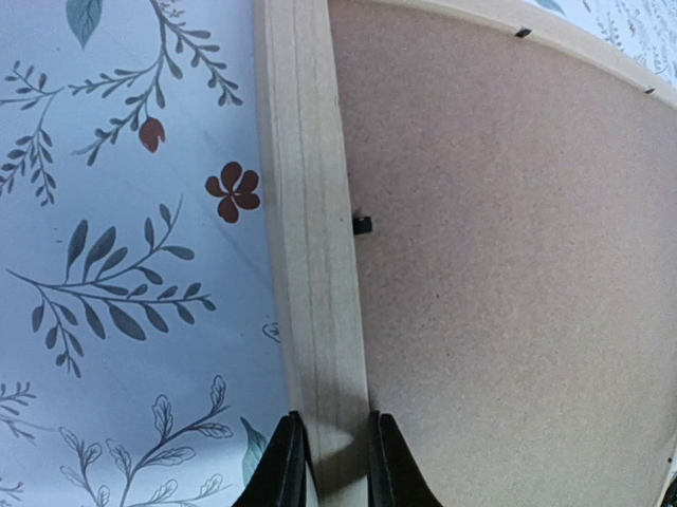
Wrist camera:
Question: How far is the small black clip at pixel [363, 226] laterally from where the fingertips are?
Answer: right: 8 millimetres

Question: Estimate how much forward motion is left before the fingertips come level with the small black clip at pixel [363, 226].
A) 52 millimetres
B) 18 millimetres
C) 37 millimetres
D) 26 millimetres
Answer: C

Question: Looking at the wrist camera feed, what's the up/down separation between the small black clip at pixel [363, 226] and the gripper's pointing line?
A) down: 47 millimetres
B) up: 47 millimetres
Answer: B

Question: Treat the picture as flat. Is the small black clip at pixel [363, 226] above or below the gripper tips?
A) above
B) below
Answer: A

